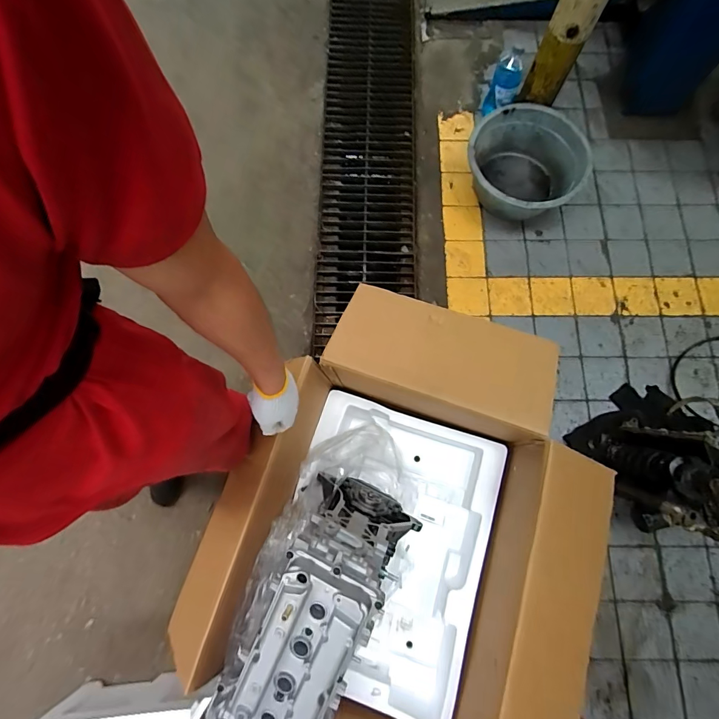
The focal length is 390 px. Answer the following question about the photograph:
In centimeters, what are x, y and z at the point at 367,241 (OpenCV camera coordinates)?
(3.4, -48.6, 160.8)

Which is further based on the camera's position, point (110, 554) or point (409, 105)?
point (409, 105)

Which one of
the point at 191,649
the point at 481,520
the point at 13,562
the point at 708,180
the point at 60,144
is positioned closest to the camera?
the point at 60,144

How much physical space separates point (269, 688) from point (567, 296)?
1454mm

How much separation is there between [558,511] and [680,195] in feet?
4.77

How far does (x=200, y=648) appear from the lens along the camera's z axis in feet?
2.73

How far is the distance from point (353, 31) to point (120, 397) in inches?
85.68

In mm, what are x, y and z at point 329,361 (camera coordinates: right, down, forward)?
(-74, 4, 967)

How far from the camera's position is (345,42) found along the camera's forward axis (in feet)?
6.13

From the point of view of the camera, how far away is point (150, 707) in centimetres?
100.2

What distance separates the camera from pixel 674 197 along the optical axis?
1.54 metres

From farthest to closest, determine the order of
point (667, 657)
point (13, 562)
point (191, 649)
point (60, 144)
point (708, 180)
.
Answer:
point (708, 180), point (13, 562), point (667, 657), point (191, 649), point (60, 144)

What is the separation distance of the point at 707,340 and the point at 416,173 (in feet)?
4.14

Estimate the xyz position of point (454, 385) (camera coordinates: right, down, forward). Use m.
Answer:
(0.224, 0.061, 0.923)

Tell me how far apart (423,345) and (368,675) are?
84.4cm

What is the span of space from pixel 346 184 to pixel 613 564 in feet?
5.56

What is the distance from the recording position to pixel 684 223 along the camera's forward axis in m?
1.53

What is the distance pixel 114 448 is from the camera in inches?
16.46

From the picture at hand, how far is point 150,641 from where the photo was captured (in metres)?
1.17

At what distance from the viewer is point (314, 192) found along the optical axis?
164.1 cm

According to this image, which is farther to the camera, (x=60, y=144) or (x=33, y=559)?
(x=33, y=559)

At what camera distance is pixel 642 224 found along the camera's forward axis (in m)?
1.54
